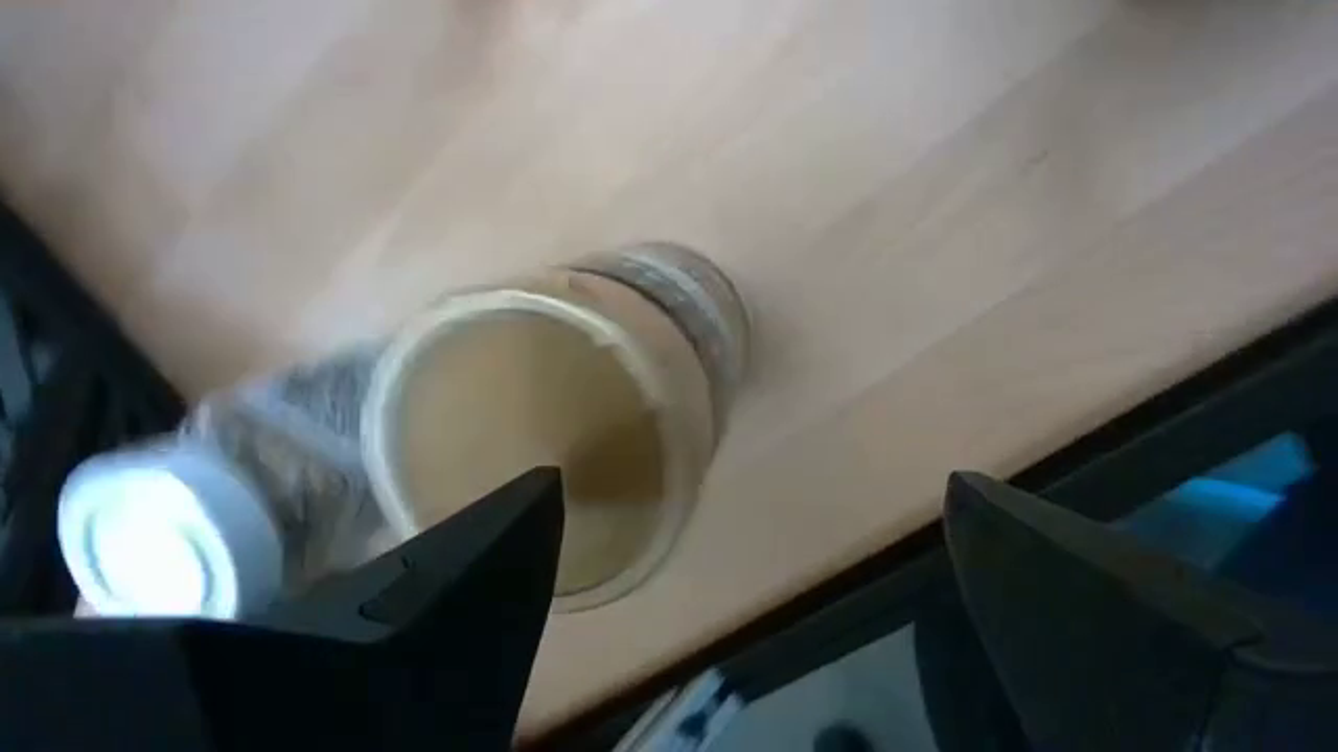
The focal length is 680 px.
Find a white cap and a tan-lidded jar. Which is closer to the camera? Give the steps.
White cap: pixel (170, 531), depth ≈ 13.9 cm
Tan-lidded jar: pixel (569, 368), depth ≈ 11.5 cm
Compare the depths: 11.5 < 13.9
Closer: tan-lidded jar
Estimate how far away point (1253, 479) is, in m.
0.191
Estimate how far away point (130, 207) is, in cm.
24.6
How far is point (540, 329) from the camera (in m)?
0.115
